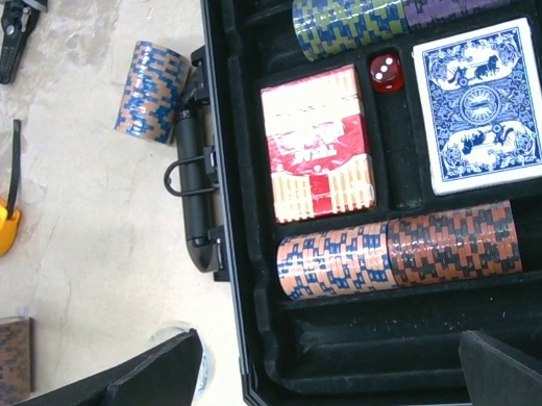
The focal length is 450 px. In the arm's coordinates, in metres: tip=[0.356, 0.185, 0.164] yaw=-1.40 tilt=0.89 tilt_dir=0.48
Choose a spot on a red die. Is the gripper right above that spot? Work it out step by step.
Red die: at (386, 70)
Spot straight below the gripper: (411, 304)
Gap right in the image ≈ -0.008 m
Gap up in the image ≈ 0.142 m
Image right, in the arm's axes = (cos(yaw), sin(yaw)) = (cos(-1.40), sin(-1.40)) = (0.170, -0.985)
Image up, in the arm's axes = (-sin(yaw), cos(yaw)) = (0.985, 0.170)
Move = gap right × image right + gap up × image up = -0.008 × (0.170, -0.985) + 0.142 × (0.985, 0.170) = (0.139, 0.032) m
New position = tip + move = (0.356, 0.185) + (0.139, 0.032) = (0.495, 0.217) m
Distance to move = √(0.139² + 0.032²) = 0.143 m
Lined up (within 0.02 m)? 0.143 ≥ 0.02, so no
